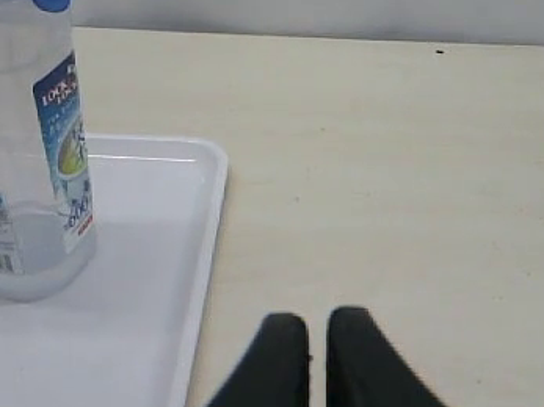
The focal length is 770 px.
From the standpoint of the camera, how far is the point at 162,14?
2.312 feet

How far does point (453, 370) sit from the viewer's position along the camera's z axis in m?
0.369

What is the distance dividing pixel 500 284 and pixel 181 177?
0.686 ft

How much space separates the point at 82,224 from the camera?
15.96 inches

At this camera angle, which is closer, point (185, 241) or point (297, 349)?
point (297, 349)

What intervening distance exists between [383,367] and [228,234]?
1.176ft

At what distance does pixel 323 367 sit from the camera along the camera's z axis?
37.0 cm

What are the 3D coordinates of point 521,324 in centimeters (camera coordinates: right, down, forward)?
(12.7, 6.2, 39.5)

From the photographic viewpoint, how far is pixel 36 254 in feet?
1.270

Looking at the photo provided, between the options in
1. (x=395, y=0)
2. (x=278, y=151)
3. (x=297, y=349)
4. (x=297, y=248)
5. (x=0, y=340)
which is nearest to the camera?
(x=297, y=349)

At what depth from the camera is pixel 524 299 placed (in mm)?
411

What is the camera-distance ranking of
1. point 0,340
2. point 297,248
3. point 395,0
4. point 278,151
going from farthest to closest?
point 395,0
point 278,151
point 297,248
point 0,340

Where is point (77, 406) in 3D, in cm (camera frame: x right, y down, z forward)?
(-8.6, 9.0, 34.8)

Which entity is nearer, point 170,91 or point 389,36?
point 170,91

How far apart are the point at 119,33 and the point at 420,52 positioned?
268 millimetres

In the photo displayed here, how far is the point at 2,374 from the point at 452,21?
494 millimetres

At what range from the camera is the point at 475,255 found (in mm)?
441

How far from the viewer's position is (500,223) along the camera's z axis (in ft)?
1.533

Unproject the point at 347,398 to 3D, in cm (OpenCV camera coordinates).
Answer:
(0.9, 2.3, 9.2)

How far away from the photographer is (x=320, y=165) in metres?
0.517

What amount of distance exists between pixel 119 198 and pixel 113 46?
0.236 m

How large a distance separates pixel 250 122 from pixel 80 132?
199mm

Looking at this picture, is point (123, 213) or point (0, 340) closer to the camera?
point (0, 340)
